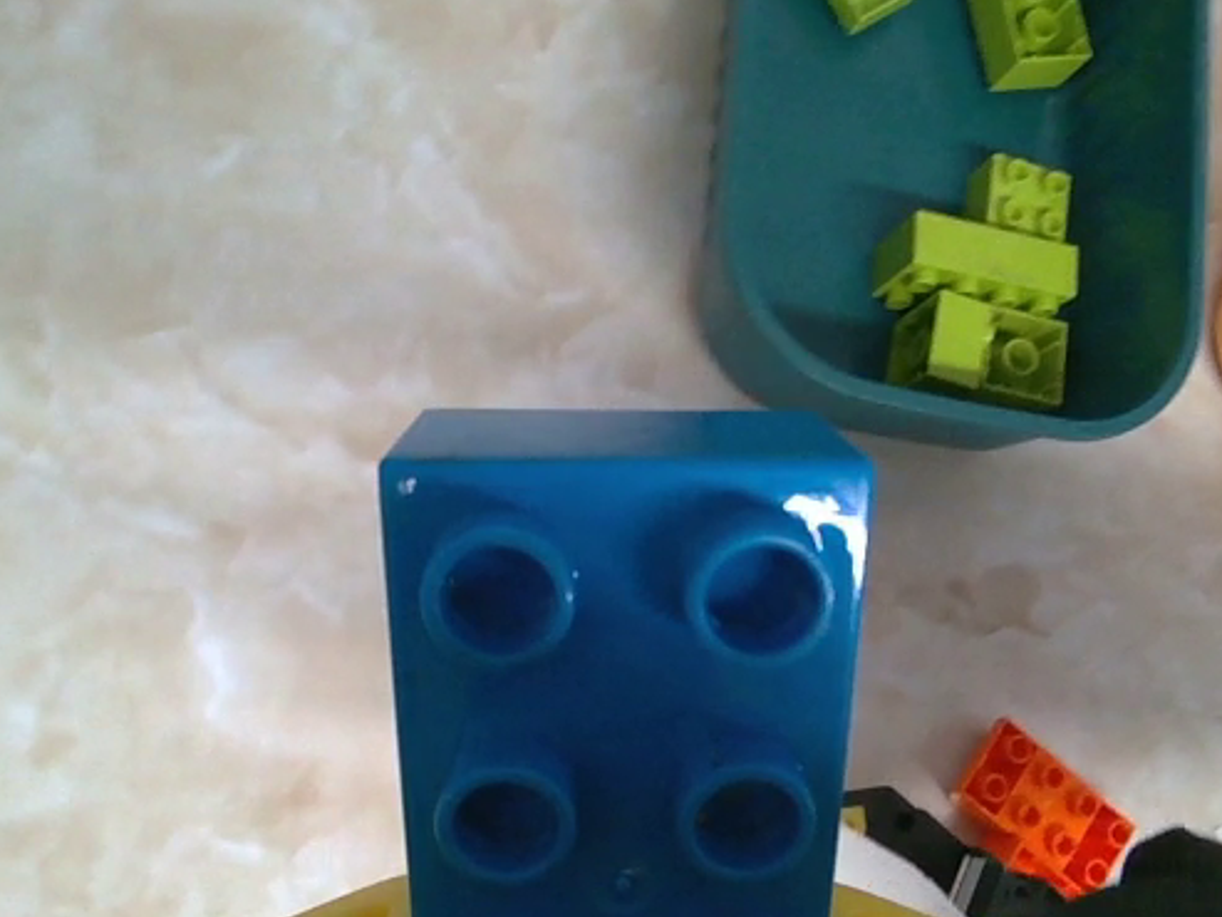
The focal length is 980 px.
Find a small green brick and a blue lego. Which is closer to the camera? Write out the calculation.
Small green brick: pixel (1017, 197), depth: about 35.4 cm
Blue lego: pixel (625, 588), depth: about 6.6 cm
Comparison: 6.6 < 35.4
Closer to the camera: blue lego
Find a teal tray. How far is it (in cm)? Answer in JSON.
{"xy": [846, 135], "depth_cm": 36.5}
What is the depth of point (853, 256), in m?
0.359
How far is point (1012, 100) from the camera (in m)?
0.384
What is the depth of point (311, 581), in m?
0.306
